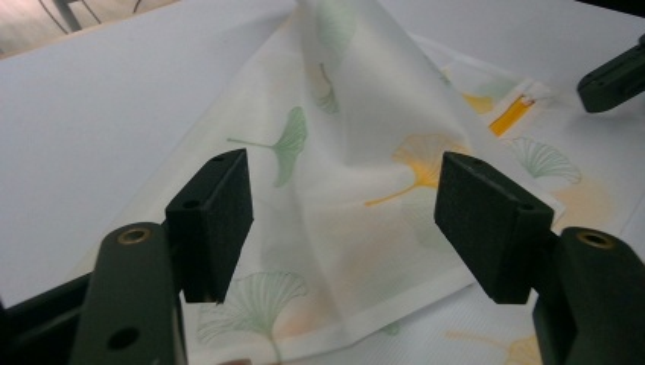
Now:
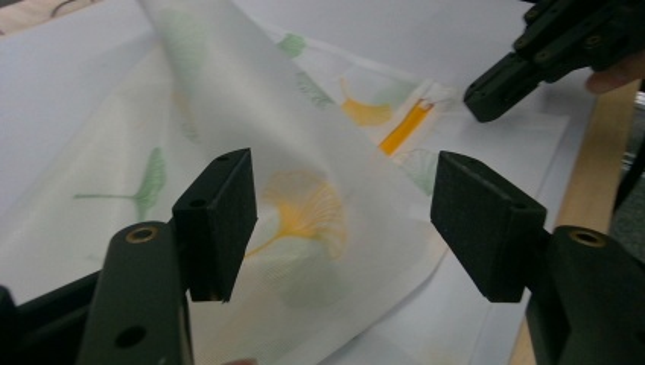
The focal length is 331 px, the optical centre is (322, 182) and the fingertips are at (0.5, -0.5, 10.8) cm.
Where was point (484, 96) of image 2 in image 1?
[602, 85]
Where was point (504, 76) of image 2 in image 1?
[627, 68]
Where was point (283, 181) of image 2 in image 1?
[417, 143]
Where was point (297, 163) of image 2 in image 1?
[435, 126]
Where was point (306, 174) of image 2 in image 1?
[442, 136]
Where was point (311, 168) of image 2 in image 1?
[447, 131]
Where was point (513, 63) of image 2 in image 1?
[638, 56]
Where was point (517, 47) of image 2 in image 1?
[642, 42]
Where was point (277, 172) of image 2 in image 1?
[413, 134]
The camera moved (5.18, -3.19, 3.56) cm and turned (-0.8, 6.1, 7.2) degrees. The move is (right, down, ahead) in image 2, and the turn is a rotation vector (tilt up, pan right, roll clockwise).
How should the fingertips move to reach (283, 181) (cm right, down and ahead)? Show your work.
Same point in image 1: (417, 143)
Lens distortion: small
Corrected for the turn = (417, 143) rotated by (0.8, -6.1, -7.2) degrees = (374, 130)
Disparity in x = 374 − 283 = 91 px
Pixels from centre = 374 − 322 = 52 px
Depth = (focal length × move right − pixels from centre × move ahead) ÷ disparity = (331 × 5.18 − 52 × 3.56) ÷ 91 = (1714.58 − 185.12) ÷ 91 = 1529.46 ÷ 91 = 16.8 cm
Right of the camera = (x − centre x) × depth ÷ focal length = (283 − 322) × 16.8 ÷ 331 = -2.0 cm
Down from the camera = (y − centre y) × depth ÷ focal length = (181 − 182) × 16.8 ÷ 331 = -0.1 cm
From the fingertips = (right, down, depth) − fingertips = (-2.0, -0.1, 16.8) − (0.5, -0.5, 10.8) = (-2.5, 0.4, 6.0) cm
Would closing now pinch that exact spot? no
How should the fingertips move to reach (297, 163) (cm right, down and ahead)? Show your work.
Same point in image 1: (435, 126)
Lens distortion: small
Corrected for the turn = (435, 126) rotated by (0.8, -6.1, -7.2) degrees = (389, 112)
Disparity in x = 389 − 297 = 92 px
Pixels from centre = 389 − 322 = 67 px
Depth = (focal length × move right − pixels from centre × move ahead) ÷ disparity = (331 × 5.18 − 67 × 3.56) ÷ 92 = (1714.58 − 238.52) ÷ 92 = 1476.06 ÷ 92 = 16.0 cm
Right of the camera = (x − centre x) × depth ÷ focal length = (297 − 322) × 16.0 ÷ 331 = -1.2 cm
Down from the camera = (y − centre y) × depth ÷ focal length = (163 − 182) × 16.0 ÷ 331 = -0.9 cm
From the fingertips = (right, down, depth) − fingertips = (-1.2, -0.9, 16.0) − (0.5, -0.5, 10.8) = (-1.7, -0.4, 5.2) cm
Would closing now pinch that exact spot? no
